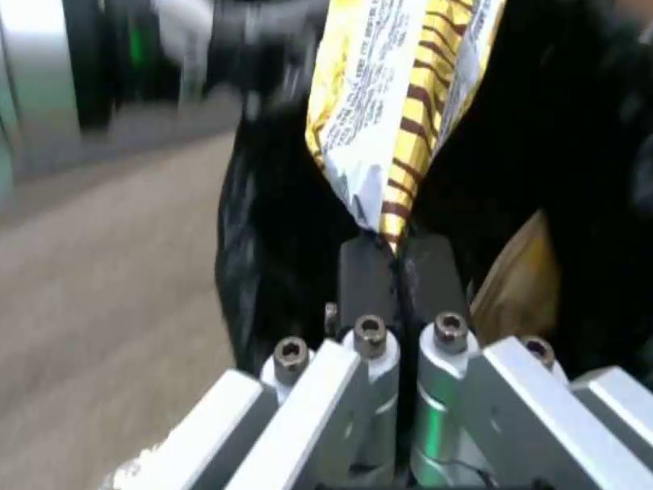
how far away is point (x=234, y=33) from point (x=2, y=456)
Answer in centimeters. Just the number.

49.6

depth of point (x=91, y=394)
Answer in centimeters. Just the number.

52.2

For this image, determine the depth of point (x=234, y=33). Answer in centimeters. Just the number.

22.5

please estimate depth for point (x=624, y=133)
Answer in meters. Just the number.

0.237

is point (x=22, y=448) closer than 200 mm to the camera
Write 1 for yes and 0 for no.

0

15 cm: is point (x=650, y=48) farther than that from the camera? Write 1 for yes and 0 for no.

1

